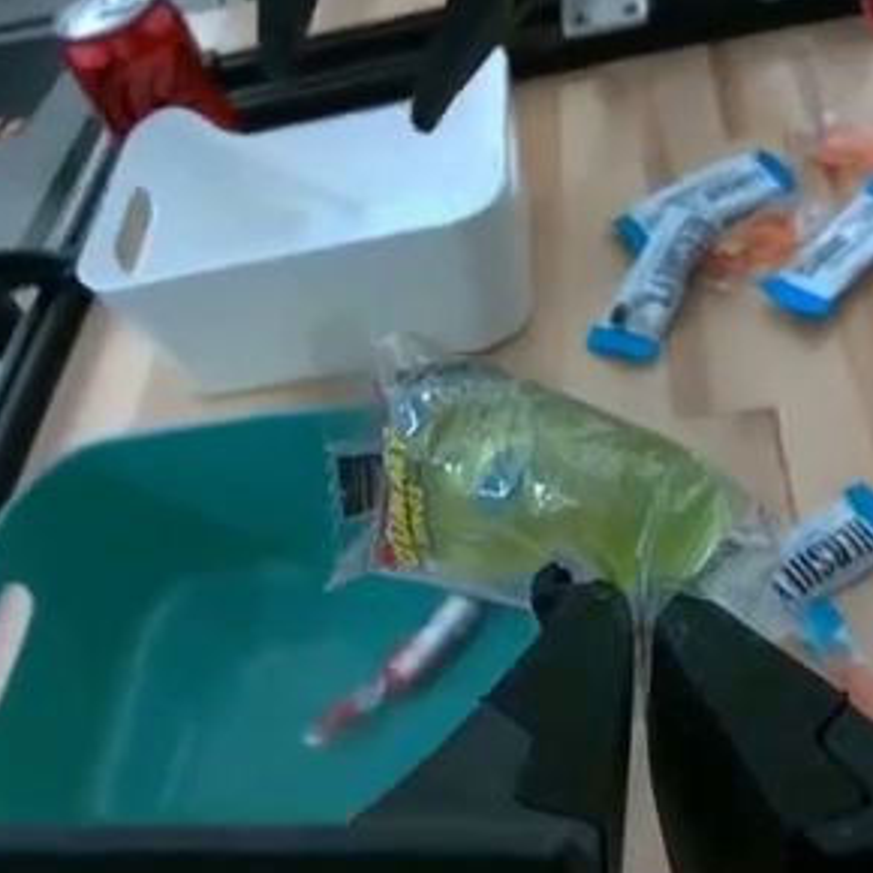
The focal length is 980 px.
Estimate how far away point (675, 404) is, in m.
0.412
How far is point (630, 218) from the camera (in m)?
0.475
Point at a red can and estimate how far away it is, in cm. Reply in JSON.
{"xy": [133, 58], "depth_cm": 48.5}
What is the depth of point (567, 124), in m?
0.550
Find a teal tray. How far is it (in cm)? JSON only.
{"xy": [194, 648], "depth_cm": 38.2}
